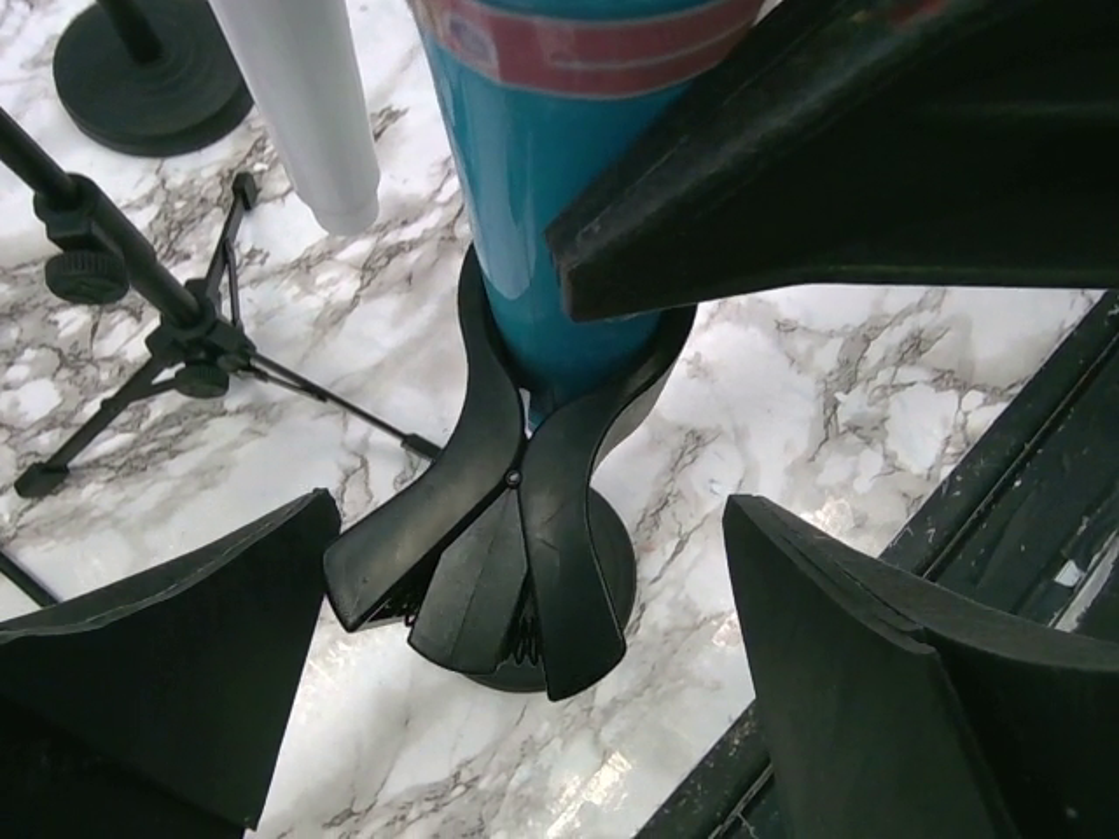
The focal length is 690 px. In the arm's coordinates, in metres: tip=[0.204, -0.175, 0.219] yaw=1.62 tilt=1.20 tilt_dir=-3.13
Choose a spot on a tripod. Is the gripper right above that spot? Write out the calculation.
Tripod: pixel (200, 345)
Spot straight below the gripper: (534, 514)
Error right in the picture ≈ -0.140 m
Error up in the picture ≈ 0.099 m
Picture right, in the arm's axes = (cos(yaw), sin(yaw)) = (cos(1.62), sin(1.62)) = (-0.049, 0.999)
Picture up, in the arm's axes = (-sin(yaw), cos(yaw)) = (-0.999, -0.049)
Move = error right × picture right + error up × picture up = -0.140 × (-0.049, 0.999) + 0.099 × (-0.999, -0.049) = (-0.092, -0.145) m
Target = tip + move = (0.204, -0.175) + (-0.092, -0.145) = (0.112, -0.320) m
Distance to move = √((-0.092)² + (-0.145)²) = 0.172 m
Lined up (within 0.02 m)? 0.172 ≥ 0.02, so no
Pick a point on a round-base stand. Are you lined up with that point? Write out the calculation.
Round-base stand: pixel (165, 105)
Spot straight below the gripper: (534, 514)
Error right in the picture ≈ -0.202 m
Error up in the picture ≈ 0.265 m
Picture right, in the arm's axes = (cos(yaw), sin(yaw)) = (cos(1.62), sin(1.62)) = (-0.049, 0.999)
Picture up, in the arm's axes = (-sin(yaw), cos(yaw)) = (-0.999, -0.049)
Move = error right × picture right + error up × picture up = -0.202 × (-0.049, 0.999) + 0.265 × (-0.999, -0.049) = (-0.255, -0.215) m
Target = tip + move = (0.204, -0.175) + (-0.255, -0.215) = (-0.051, -0.390) m
Distance to move = √((-0.255)² + (-0.215)²) = 0.334 m
Lined up (within 0.02 m)? 0.334 ≥ 0.02, so no
